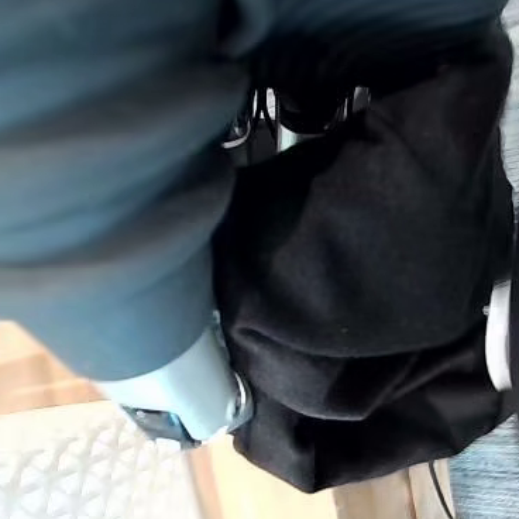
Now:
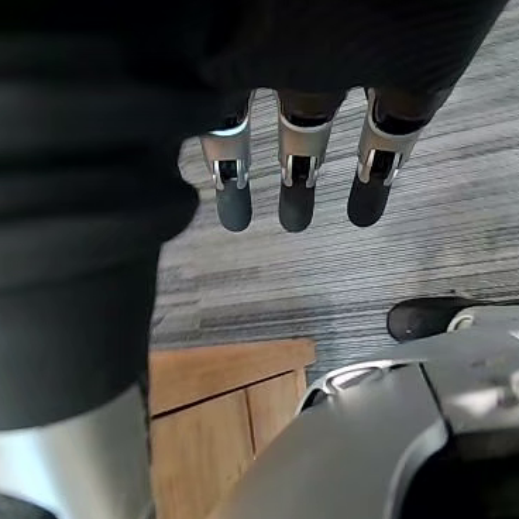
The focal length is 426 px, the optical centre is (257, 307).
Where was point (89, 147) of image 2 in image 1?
on the gripper
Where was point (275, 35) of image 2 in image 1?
on the gripper
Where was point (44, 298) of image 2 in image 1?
on the gripper
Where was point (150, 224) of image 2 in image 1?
on the gripper
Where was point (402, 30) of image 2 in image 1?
on the gripper
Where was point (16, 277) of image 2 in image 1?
on the gripper
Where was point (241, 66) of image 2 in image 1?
on the gripper
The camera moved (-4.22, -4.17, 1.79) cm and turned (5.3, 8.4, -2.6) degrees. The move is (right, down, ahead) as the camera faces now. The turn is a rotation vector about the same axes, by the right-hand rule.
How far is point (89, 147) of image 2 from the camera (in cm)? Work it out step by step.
In image 1: it moves with the camera, so can't triangulate
Depth ≈ 4.8 cm
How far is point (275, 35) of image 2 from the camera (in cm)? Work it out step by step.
In image 1: it moves with the camera, so can't triangulate
Depth ≈ 6.4 cm
